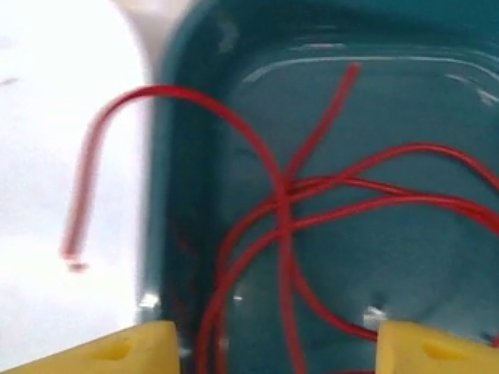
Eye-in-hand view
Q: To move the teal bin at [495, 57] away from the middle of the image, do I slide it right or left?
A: right
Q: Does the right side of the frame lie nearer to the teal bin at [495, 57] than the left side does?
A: yes
